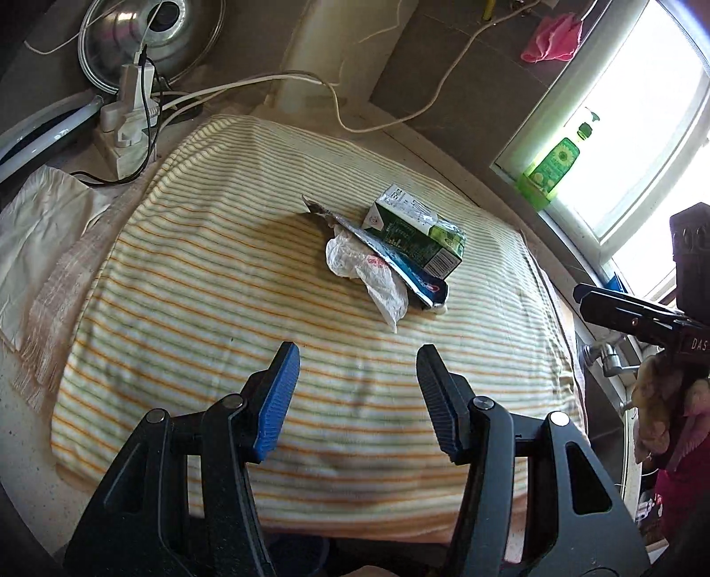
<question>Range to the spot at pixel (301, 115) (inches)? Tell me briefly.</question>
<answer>Close to 17.5 in.</answer>
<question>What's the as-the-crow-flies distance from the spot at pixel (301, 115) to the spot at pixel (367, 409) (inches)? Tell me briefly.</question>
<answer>Approximately 19.7 in.</answer>
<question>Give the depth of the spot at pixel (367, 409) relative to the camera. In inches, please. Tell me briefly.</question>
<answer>6.9 in or so.</answer>
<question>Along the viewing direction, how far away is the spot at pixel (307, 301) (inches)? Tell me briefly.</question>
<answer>Roughly 8.3 in from the viewpoint.</answer>
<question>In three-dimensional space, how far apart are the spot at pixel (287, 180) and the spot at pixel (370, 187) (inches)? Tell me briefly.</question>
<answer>Somewhere around 4.6 in.</answer>
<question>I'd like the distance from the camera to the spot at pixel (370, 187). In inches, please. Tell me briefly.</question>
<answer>13.9 in from the camera.</answer>
